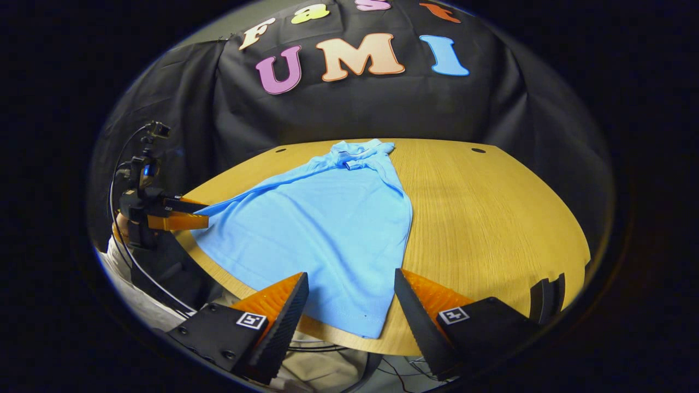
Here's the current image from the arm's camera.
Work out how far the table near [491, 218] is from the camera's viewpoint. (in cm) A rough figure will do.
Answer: 20
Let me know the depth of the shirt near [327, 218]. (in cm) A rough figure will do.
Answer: 26
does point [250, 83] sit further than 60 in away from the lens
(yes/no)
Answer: No
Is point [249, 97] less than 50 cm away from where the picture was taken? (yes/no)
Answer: No
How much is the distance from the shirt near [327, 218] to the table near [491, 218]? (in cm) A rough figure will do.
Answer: 26
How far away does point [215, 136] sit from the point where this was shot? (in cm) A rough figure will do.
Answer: 81
